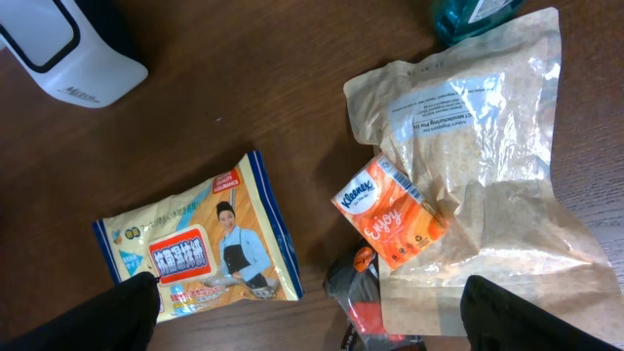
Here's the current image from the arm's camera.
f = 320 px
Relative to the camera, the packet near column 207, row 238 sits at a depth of 29.2 centimeters.
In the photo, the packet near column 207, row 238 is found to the left of the gripper.
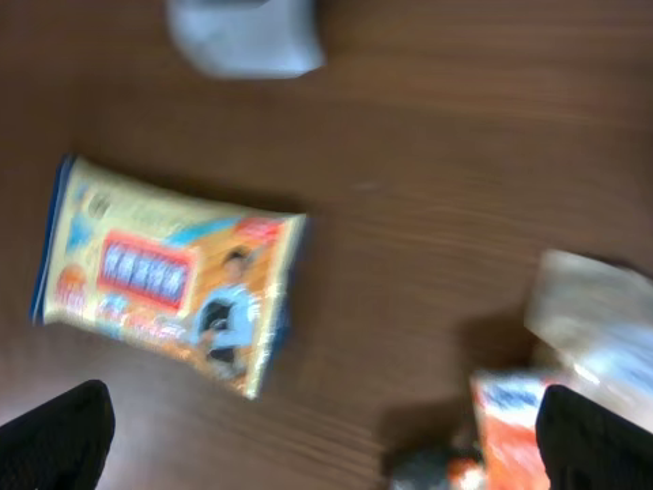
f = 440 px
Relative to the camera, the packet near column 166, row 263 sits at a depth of 32.7 centimeters.
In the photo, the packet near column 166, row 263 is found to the left of the gripper.
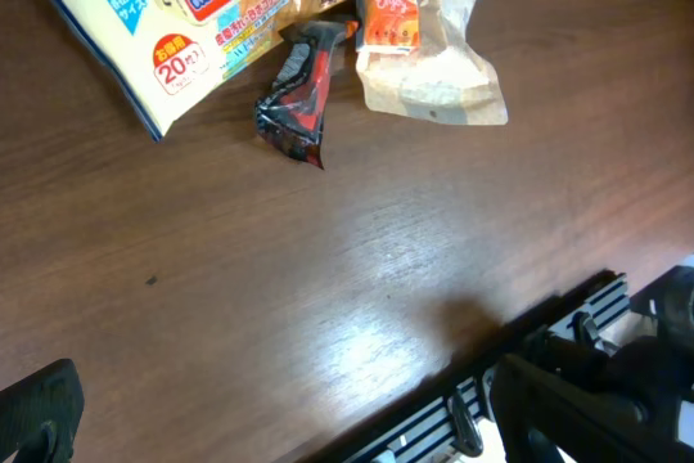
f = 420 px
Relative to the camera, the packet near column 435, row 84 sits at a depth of 38.6 centimeters.
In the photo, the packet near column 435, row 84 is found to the right of the gripper.
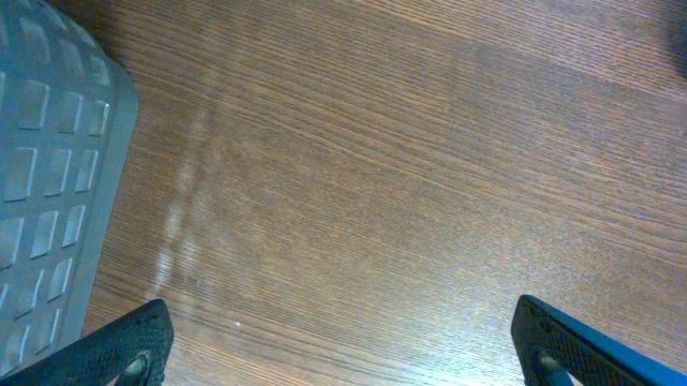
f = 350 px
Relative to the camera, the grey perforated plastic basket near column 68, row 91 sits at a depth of 18.3 centimeters.
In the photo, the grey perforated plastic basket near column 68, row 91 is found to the left of the gripper.
